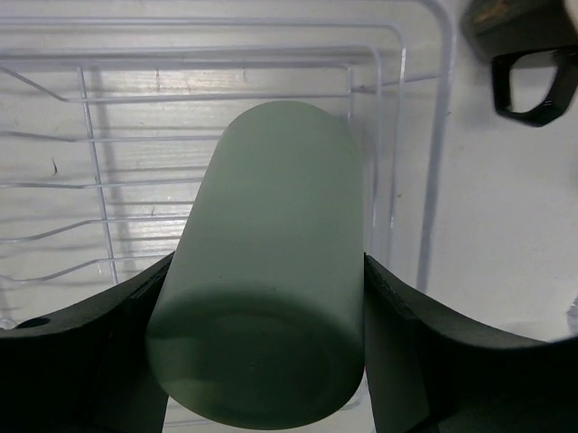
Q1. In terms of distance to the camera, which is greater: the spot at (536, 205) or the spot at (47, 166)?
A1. The spot at (536, 205).

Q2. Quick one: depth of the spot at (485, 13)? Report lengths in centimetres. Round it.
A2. 22cm.

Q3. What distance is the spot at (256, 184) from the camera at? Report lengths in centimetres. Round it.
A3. 12cm.

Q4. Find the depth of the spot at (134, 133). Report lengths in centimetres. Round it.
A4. 27cm.

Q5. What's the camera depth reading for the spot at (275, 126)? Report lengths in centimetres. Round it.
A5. 15cm.

